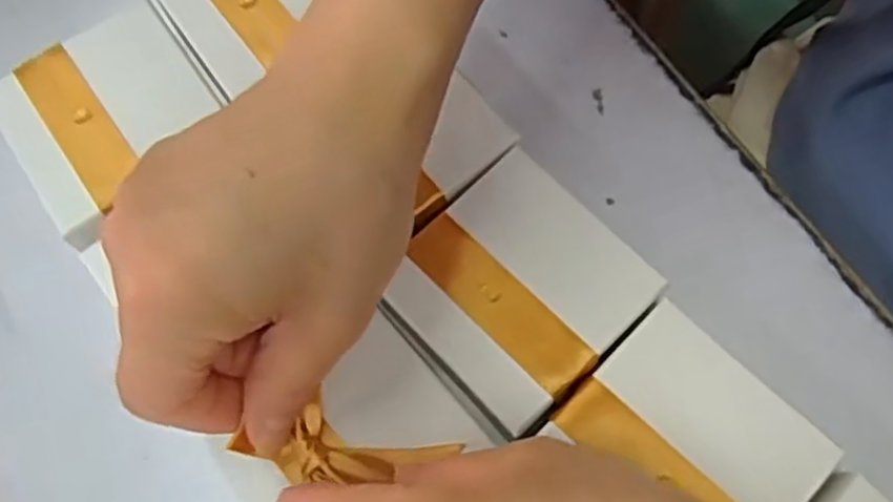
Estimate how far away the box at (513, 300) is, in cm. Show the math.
Opposite edges: (441, 359), (594, 215)
Real size ≈ 7.1 cm
Apparent size = √((594 - 441)² + (359 - 215)²) = 210 px
Focal length ≈ 800 px
Distance = focal length × real size / apparent size = 800 × 7.1 / 210 = 27.0 cm
